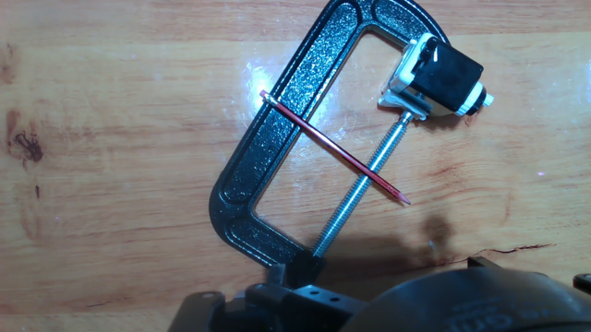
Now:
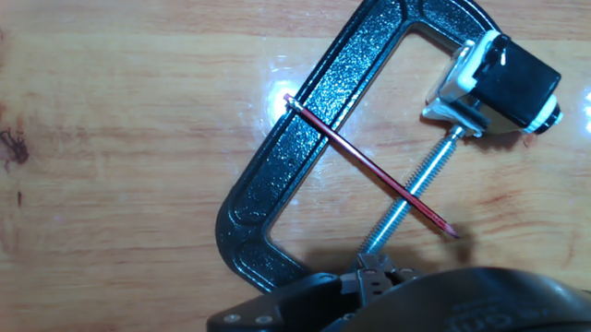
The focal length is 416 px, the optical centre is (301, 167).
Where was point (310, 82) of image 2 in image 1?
[283, 80]
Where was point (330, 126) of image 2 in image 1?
[301, 117]
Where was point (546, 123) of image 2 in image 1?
[475, 106]
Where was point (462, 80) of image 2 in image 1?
[403, 75]
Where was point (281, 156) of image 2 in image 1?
[261, 144]
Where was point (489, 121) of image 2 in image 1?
[432, 106]
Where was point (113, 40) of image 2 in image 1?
[110, 50]
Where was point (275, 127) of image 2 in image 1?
[255, 120]
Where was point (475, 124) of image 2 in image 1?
[420, 110]
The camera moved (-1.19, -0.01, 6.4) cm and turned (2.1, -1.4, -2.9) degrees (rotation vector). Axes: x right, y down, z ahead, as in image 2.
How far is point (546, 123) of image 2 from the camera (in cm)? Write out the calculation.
Same point in image 1: (475, 106)
Lens distortion: small
With the camera's turn undone = (475, 106) rotated by (-2.1, 1.4, 2.9) degrees = (489, 130)
Disparity in x = 489 - 546 = -57 px
Pixels from centre = 489 - 301 = 188 px
Depth = (focal length × move right - pixels from centre × move ahead) / disparity = (416 × (-1.19) - 188 × 6.4) / (-57) = (-495.04 - 1203.2) / (-57) = -1698.24 / (-57) = 29.8 cm
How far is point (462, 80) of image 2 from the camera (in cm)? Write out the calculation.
Same point in image 1: (403, 75)
Lens distortion: small
With the camera's turn undone = (403, 75) rotated by (-2.1, 1.4, 2.9) degrees = (417, 96)
Disparity in x = 417 - 462 = -45 px
Pixels from centre = 417 - 301 = 116 px
Depth = (focal length × move right - pixels from centre × move ahead) / disparity = (416 × (-1.19) - 116 × 6.4) / (-45) = (-495.04 - 742.4) / (-45) = -1237.44 / (-45) = 27.5 cm
